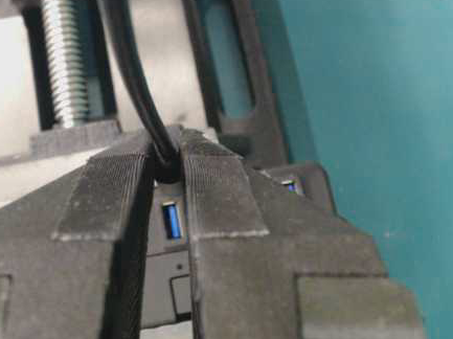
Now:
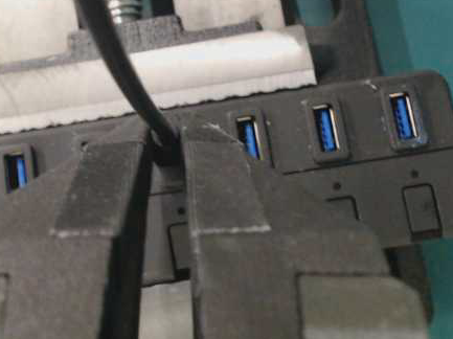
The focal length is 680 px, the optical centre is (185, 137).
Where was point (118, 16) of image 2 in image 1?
[71, 120]
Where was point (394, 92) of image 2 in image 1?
[285, 180]
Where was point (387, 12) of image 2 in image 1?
[295, 105]
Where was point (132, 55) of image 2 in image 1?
[80, 154]
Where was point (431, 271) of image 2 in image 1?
hidden
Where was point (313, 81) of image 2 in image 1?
hidden
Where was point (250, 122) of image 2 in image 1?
[173, 206]
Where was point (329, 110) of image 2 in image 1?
hidden
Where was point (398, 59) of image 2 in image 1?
[304, 143]
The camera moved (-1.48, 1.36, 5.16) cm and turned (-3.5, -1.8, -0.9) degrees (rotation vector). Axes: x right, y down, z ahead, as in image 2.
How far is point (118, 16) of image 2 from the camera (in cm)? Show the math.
Match in image 1: (71, 120)
Lens distortion: small
Without the rotation = (71, 120) rotated by (3.5, 1.8, 0.9) degrees = (93, 77)
Shift in y = 77 - 16 = 61 px
Pixels from centre = 77 - 137 = -60 px
Depth = (focal length · move down - pixels from centre · move ahead) / shift = (680 · 1.36 - (-60) · 5.16) / 61 = (924.8 - (-309.6)) / 61 = 1234.4 / 61 = 20.2 cm
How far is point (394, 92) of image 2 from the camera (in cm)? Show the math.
Match in image 1: (285, 180)
Lens distortion: small
Without the rotation = (285, 180) rotated by (3.5, 1.8, 0.9) degrees = (306, 140)
Shift in x = 306 - 394 = -88 px
Pixels from centre = 306 - 185 = 121 px
Depth = (focal length · move right - pixels from centre · move ahead) / shift = (680 · (-1.48) - 121 · 5.16) / (-88) = (-1006.4 - 624.36) / (-88) = -1630.76 / (-88) = 18.5 cm
